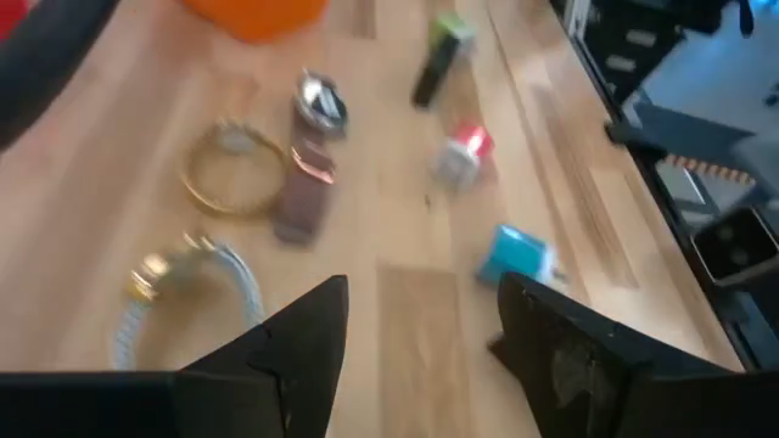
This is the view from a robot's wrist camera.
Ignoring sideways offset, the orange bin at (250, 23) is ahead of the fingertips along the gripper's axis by 0.218 m.
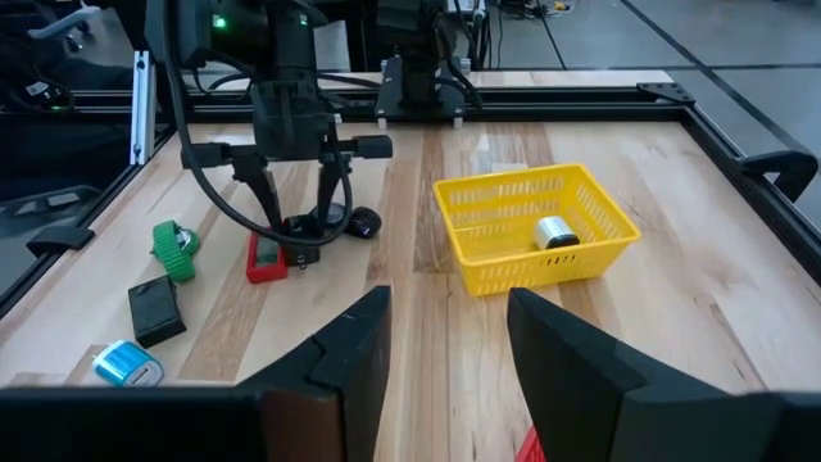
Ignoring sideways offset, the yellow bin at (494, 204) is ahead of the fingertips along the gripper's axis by 0.311 m.
